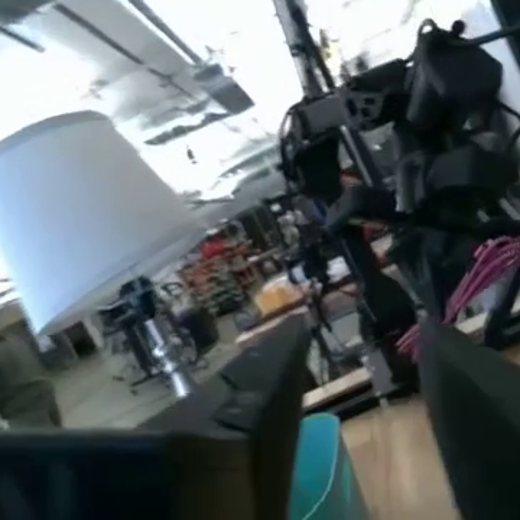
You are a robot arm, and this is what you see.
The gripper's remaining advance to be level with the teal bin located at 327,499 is 18 centimetres.
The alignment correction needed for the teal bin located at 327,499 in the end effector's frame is 1 centimetre to the left and 24 centimetres down.
